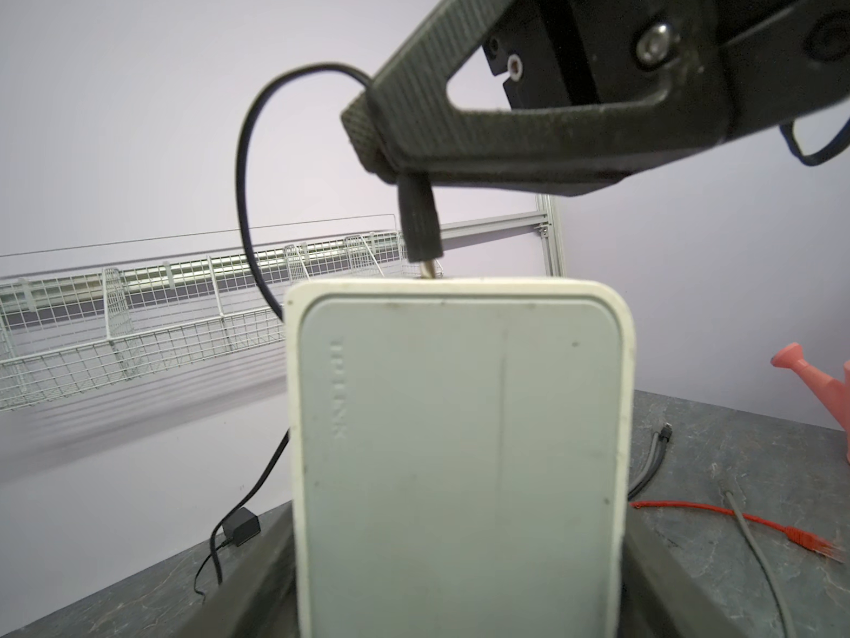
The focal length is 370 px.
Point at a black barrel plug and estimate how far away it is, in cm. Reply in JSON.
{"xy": [422, 224], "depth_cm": 8.1}
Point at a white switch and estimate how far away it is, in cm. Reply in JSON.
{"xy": [458, 438], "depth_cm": 7.3}
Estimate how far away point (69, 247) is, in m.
0.484
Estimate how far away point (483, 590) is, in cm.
7.5
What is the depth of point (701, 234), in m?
0.699
